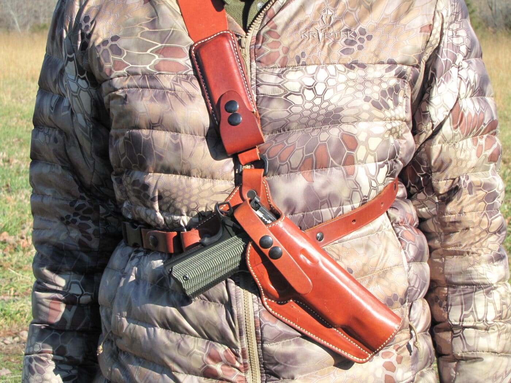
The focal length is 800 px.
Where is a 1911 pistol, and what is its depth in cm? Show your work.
Pixel: (215, 252)
Opposite edges: (180, 288), (264, 207)
Span in the image = √((264 − 180)² + (288 − 207)²) = 117 px
Physical span ≈ 13.2 cm
Distance from the camera = focal length × physical span / span in the image = 800 × 13.2 / 117 = 90.3 cm
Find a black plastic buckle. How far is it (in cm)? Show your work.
Pixel: (254, 164)
Opposite edges: (234, 173), (267, 162)
Span in the image = √((267 − 234)² + (173 − 162)²) = 35 px
Physical span ≈ 4.0 cm
Distance from the camera = focal length × physical span / span in the image = 800 × 4.0 / 35 = 91.4 cm
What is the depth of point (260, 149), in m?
0.92
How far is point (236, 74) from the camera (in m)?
0.91
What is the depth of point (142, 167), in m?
0.93
